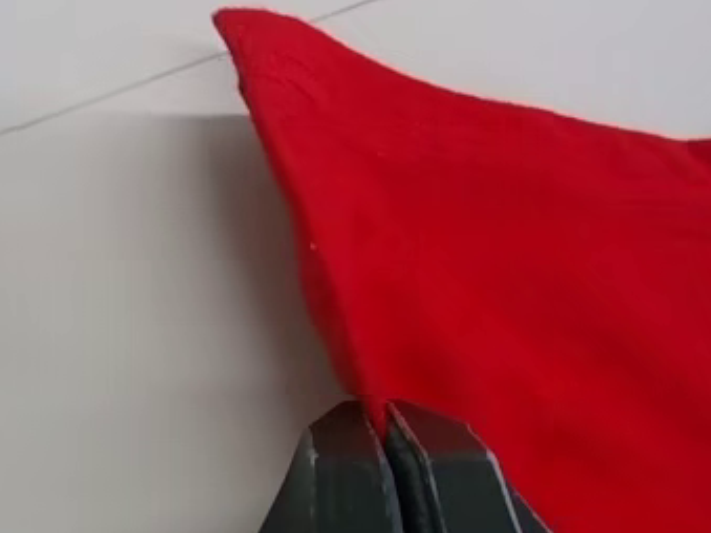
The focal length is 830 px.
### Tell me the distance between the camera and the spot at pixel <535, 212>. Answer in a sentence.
I'd say 5.6 inches.

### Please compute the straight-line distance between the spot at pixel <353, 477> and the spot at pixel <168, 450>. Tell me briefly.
Best guess: 1.7 inches.

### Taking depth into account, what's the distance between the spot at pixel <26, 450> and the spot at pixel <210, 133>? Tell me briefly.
Roughly 2.5 inches.

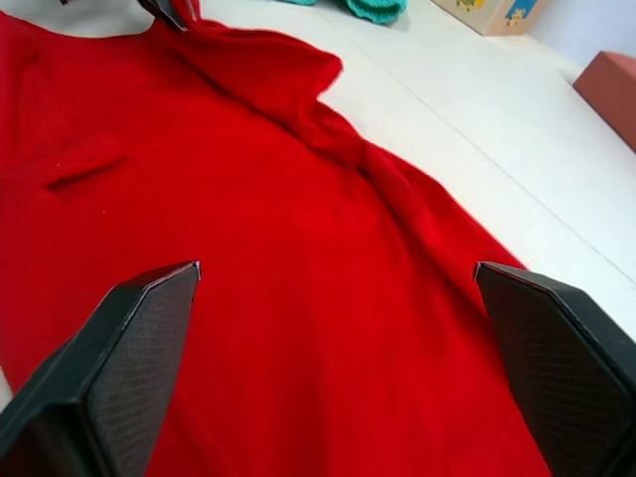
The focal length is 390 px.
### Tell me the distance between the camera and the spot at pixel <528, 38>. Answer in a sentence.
I'd say 25.1 inches.

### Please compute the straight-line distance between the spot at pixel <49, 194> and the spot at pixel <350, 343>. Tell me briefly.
Best guess: 6.2 inches.

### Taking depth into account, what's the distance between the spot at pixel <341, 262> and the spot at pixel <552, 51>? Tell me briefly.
Roughly 25.0 inches.

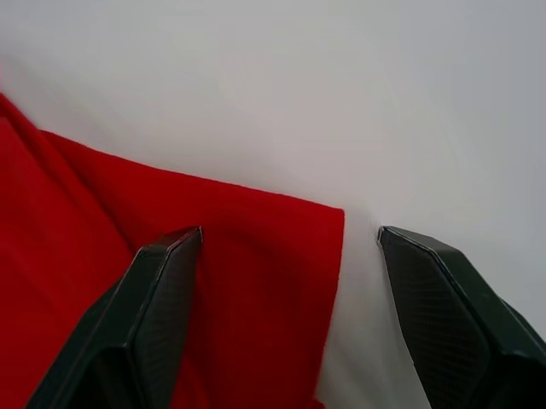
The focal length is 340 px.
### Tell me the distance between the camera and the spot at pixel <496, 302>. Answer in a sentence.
I'd say 2.4 inches.

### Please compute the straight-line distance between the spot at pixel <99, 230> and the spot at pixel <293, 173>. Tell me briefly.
Best guess: 2.5 inches.

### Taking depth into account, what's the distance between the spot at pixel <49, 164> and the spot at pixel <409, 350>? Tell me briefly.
Roughly 4.8 inches.

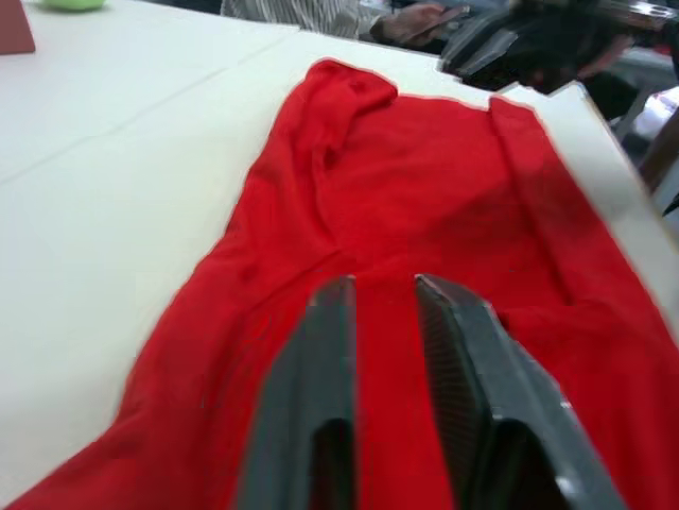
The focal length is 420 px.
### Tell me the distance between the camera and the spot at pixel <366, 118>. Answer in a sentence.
I'd say 15.3 inches.

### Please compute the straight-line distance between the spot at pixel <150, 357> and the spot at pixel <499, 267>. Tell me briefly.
Best guess: 7.4 inches.

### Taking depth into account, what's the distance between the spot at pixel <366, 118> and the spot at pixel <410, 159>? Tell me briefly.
Roughly 3.2 inches.

